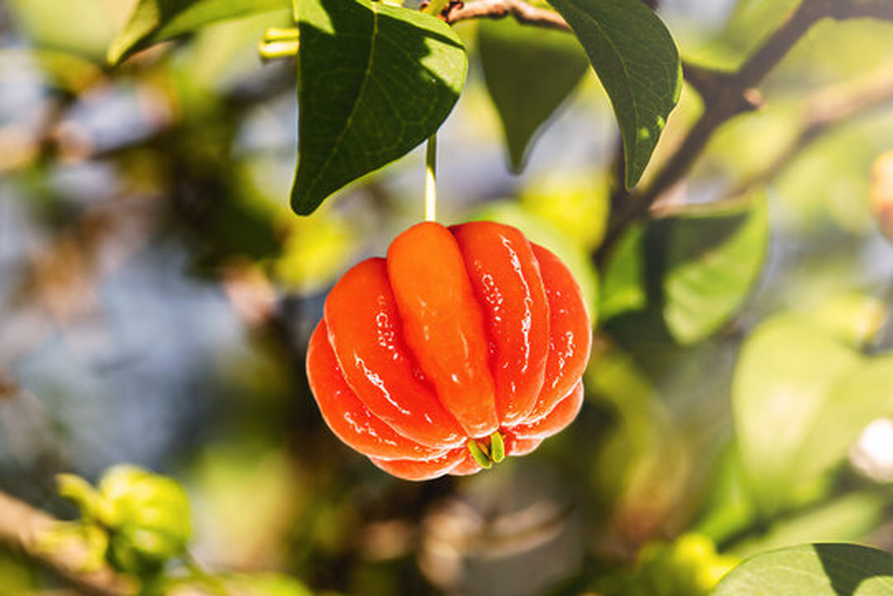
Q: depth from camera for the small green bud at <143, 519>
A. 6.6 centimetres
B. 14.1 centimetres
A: B
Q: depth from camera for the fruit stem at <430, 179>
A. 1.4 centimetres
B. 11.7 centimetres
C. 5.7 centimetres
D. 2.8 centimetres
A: B
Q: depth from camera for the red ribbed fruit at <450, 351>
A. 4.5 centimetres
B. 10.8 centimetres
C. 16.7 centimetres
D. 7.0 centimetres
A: B
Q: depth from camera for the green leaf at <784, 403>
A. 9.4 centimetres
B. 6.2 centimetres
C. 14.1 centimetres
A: C
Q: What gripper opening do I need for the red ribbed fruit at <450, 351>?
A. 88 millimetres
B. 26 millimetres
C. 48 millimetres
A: B
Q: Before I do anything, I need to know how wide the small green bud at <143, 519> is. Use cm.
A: 1.0 centimetres
